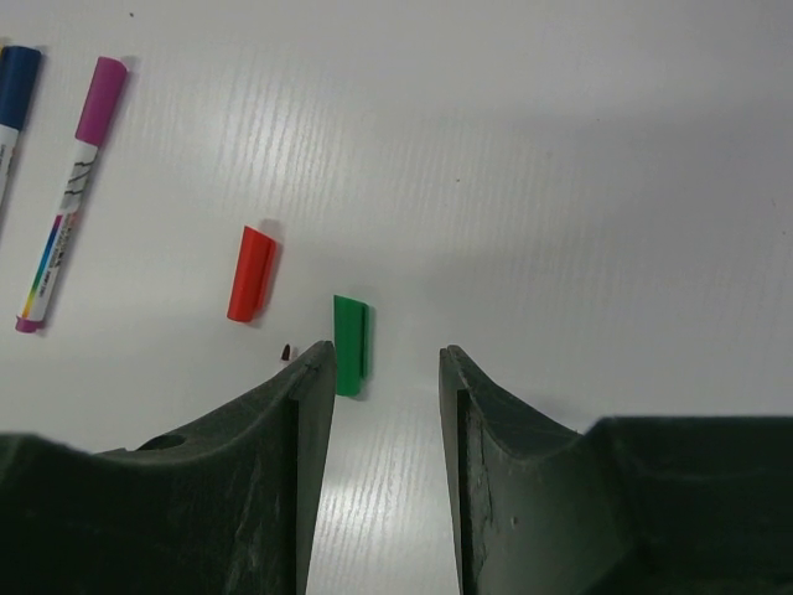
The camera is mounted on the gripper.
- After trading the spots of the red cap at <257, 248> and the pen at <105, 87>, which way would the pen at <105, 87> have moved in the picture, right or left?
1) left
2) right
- 2
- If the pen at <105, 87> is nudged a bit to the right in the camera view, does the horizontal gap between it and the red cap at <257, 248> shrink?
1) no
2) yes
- 2
